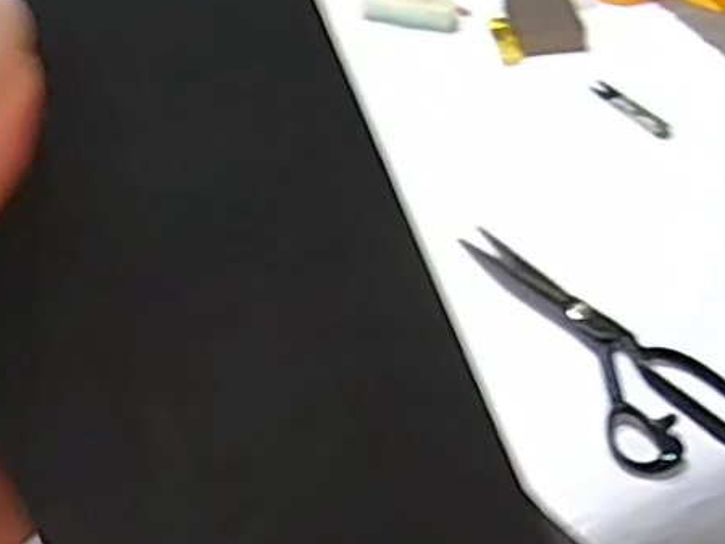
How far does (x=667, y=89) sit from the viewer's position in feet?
2.772

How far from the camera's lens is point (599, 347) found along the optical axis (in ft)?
2.157

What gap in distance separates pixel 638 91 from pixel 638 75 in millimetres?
18

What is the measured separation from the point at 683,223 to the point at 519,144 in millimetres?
184

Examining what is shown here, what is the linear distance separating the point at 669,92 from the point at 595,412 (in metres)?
0.365

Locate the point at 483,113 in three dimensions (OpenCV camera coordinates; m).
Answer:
(0.120, -0.154, 0.910)

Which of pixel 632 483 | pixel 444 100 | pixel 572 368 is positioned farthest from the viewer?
pixel 444 100

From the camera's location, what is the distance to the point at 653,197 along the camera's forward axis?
807 mm

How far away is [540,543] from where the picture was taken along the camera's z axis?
199 millimetres

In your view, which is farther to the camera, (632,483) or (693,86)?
(693,86)

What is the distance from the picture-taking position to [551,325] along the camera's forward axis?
67.4 cm

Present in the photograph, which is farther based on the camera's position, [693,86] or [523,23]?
[523,23]

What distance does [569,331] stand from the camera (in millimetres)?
669

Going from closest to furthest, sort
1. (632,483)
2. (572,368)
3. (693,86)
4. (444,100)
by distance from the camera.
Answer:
(632,483), (572,368), (693,86), (444,100)

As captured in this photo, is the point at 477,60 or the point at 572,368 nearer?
the point at 572,368

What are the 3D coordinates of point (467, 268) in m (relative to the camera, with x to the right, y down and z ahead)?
(0.082, -0.003, 0.719)

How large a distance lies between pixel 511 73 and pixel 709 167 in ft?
0.739

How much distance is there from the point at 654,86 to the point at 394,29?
0.272m

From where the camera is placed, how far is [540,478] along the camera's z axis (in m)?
0.599

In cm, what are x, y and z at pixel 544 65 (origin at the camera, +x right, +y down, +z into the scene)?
(18.2, -20.5, 91.7)

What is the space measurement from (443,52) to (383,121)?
10.3 centimetres

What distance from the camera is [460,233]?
0.752 meters

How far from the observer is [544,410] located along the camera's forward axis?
63.0cm
